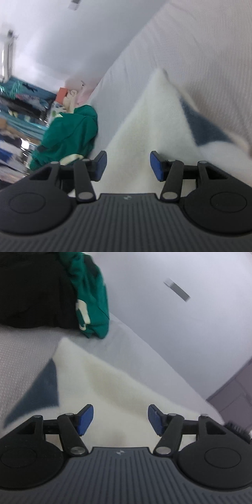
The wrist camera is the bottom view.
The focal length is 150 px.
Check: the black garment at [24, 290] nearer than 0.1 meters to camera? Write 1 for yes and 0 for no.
0
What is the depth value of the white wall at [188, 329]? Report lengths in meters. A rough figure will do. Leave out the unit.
1.46
